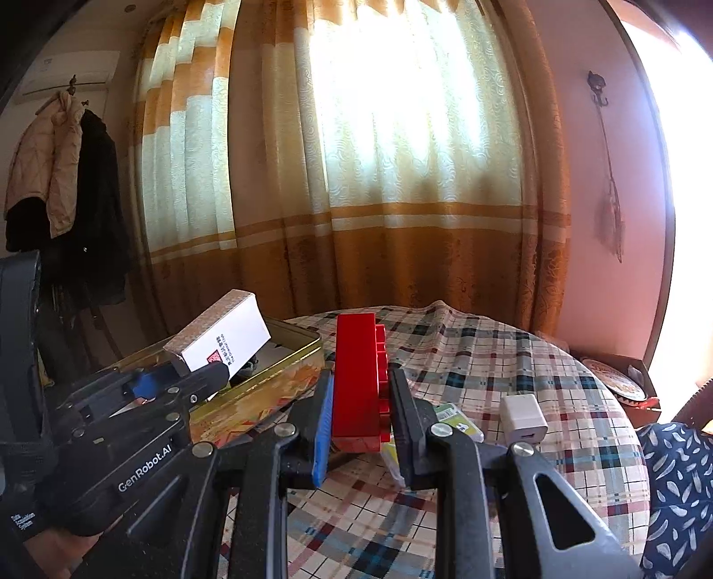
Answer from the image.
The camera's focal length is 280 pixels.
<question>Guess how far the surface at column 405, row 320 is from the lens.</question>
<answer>I'd estimate 44.3 centimeters.</answer>
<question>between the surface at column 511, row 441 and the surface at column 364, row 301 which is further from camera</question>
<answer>The surface at column 364, row 301 lies farther out.</answer>
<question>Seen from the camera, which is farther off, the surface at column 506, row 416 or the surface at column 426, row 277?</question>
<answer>The surface at column 426, row 277 is farther.</answer>
